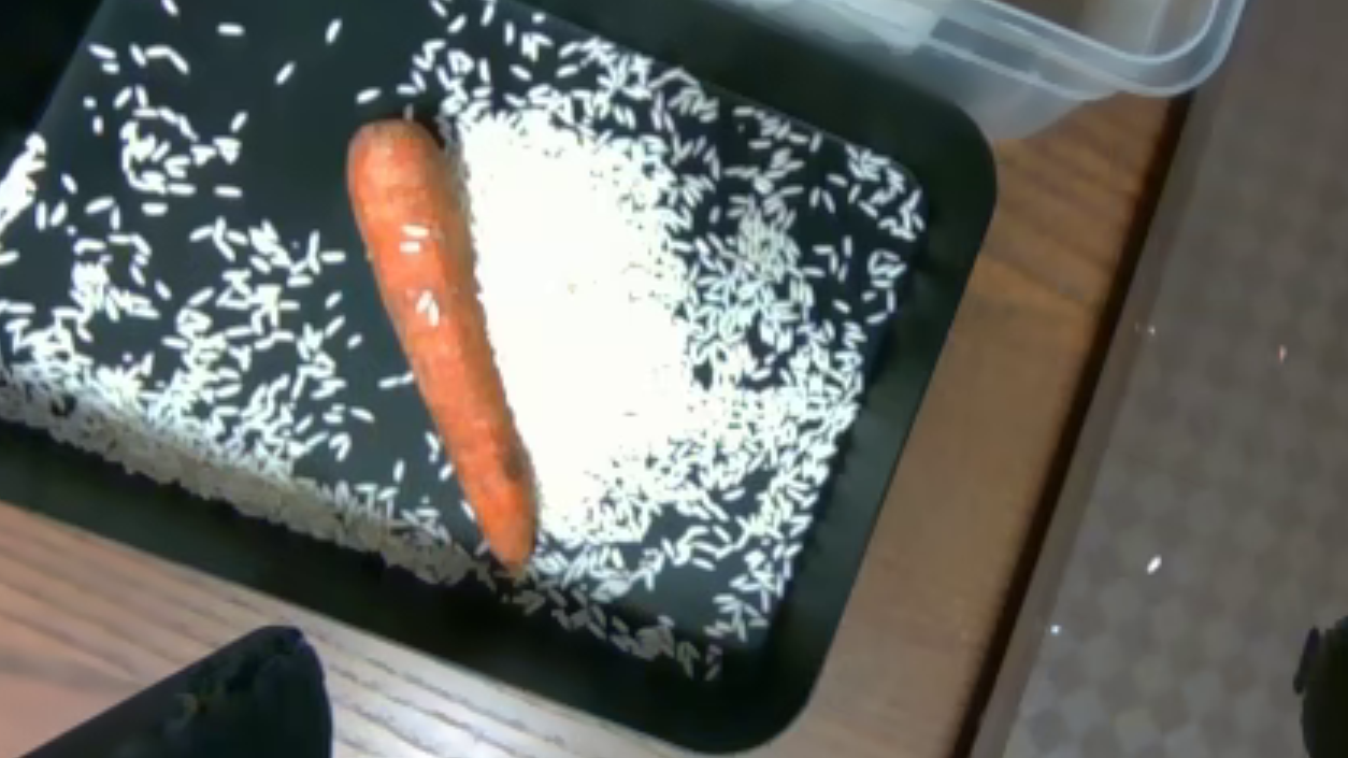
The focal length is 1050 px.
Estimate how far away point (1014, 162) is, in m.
0.338
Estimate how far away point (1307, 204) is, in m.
0.349
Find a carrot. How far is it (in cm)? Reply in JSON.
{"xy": [440, 340], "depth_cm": 28.4}
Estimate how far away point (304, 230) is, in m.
0.304
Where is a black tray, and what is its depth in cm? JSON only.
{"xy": [811, 601], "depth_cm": 30.1}
